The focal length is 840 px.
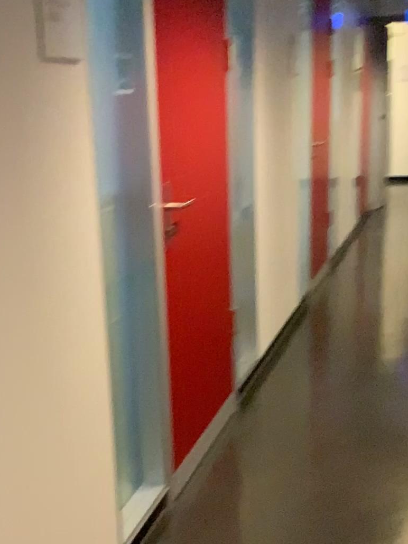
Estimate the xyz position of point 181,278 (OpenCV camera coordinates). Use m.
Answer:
(-0.08, 0.02, 3.01)

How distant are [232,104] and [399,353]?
5.89ft

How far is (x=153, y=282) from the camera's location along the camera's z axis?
9.25ft

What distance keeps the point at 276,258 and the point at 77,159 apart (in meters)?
2.52

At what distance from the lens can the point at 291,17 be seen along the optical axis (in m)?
4.55

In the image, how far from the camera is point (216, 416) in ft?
11.2

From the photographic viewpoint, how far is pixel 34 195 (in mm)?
1867

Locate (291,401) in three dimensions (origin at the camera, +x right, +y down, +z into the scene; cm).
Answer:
(42, 61, 400)

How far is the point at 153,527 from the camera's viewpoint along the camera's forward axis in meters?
2.76

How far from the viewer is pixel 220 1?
10.8 feet

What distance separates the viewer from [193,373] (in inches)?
124

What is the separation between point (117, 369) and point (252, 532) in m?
0.73

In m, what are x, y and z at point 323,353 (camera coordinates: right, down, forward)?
(0.66, 0.45, 4.69)

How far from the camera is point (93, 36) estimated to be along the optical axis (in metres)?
2.18

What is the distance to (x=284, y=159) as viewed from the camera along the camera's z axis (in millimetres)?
4561
